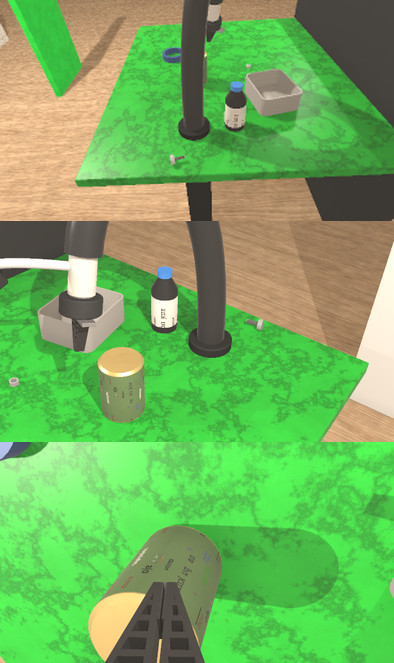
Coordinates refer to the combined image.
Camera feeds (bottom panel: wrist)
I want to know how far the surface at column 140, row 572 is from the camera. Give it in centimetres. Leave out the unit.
21.0
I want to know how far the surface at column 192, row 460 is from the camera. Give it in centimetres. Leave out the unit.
25.2
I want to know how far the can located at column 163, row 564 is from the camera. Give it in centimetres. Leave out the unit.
21.8
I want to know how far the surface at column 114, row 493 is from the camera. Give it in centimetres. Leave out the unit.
27.9
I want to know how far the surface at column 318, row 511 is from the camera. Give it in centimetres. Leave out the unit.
25.0
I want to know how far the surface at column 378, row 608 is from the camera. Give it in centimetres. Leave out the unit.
27.8
